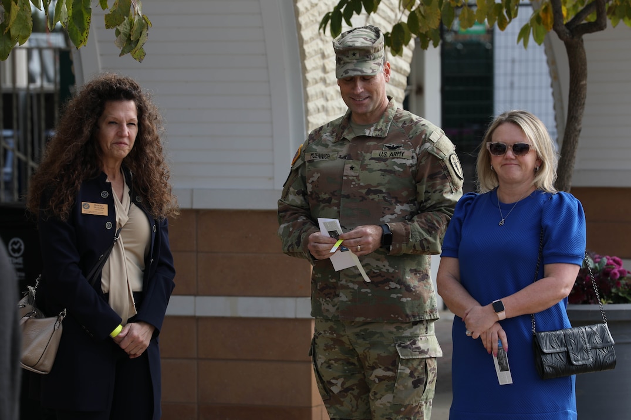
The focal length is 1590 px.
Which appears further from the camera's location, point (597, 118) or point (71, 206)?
point (597, 118)

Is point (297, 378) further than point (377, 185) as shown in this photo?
Yes

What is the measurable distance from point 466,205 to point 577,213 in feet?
1.93

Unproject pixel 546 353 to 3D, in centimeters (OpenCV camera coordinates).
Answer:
(80, 49, 547)

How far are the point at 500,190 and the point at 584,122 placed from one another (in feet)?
23.9

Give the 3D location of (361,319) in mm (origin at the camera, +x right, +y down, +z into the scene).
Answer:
(190, 450, 6512)

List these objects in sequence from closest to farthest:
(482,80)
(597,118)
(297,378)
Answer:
(297,378) < (597,118) < (482,80)

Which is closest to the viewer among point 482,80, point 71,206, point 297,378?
point 71,206

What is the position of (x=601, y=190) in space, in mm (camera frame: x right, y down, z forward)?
(2382, -164, 13259)

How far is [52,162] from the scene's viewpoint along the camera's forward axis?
21.3 ft

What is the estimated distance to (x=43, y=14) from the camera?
31763 millimetres

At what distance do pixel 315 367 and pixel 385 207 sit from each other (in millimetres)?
785

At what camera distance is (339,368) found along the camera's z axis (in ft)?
21.8

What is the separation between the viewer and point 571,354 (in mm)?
5524

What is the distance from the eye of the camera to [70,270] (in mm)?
6097

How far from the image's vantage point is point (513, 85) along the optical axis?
63.4 ft

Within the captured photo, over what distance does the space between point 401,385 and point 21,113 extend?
911 cm

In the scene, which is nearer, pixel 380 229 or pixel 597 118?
pixel 380 229

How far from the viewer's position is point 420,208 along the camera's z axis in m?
6.66

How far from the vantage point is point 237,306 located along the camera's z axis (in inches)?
401

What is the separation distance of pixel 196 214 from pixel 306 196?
3.30 metres

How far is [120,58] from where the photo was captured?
396 inches

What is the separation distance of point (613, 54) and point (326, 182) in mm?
6505
